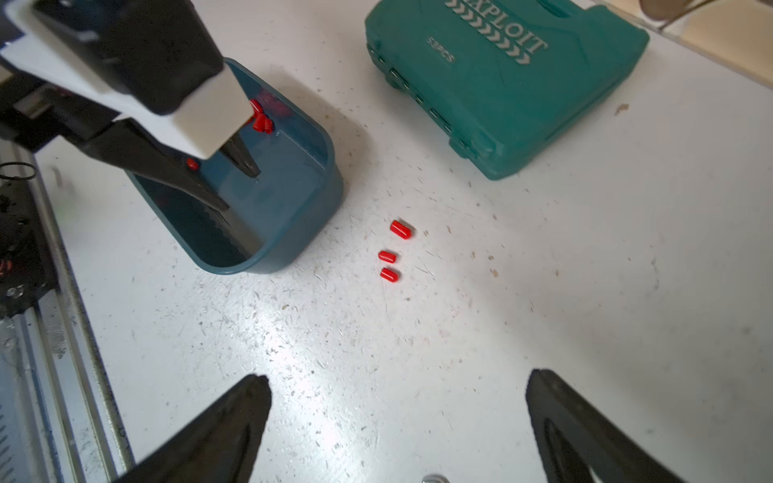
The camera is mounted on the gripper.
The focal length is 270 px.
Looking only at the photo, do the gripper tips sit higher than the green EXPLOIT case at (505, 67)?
No.
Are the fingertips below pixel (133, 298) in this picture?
Yes.
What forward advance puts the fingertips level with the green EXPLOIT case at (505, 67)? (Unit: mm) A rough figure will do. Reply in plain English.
Along where the gripper points, the separation between its tips and the green EXPLOIT case is 241 millimetres.
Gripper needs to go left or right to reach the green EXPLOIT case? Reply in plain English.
To grasp the green EXPLOIT case, the jaws have to slide right.
